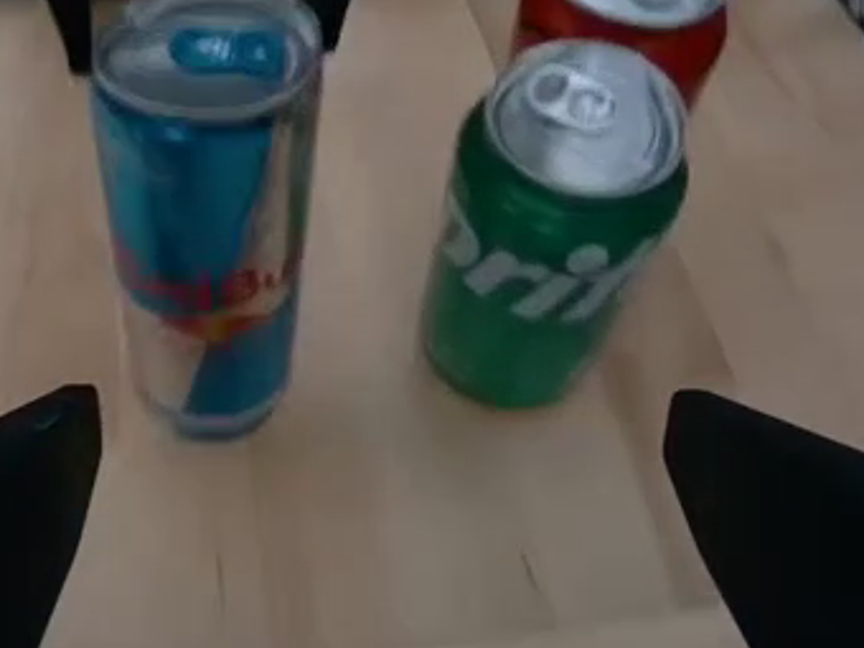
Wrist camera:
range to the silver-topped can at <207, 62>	18.0 centimetres
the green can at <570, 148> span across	5.8 centimetres
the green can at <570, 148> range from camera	21.2 centimetres
